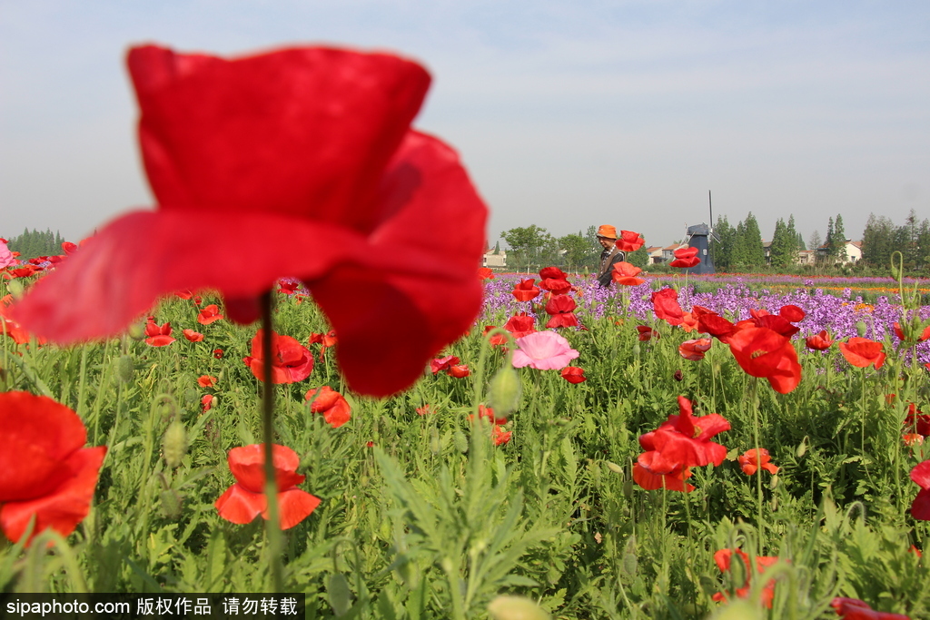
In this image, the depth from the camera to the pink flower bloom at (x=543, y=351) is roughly 0.920 m.
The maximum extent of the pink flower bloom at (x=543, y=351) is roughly 0.075 m.
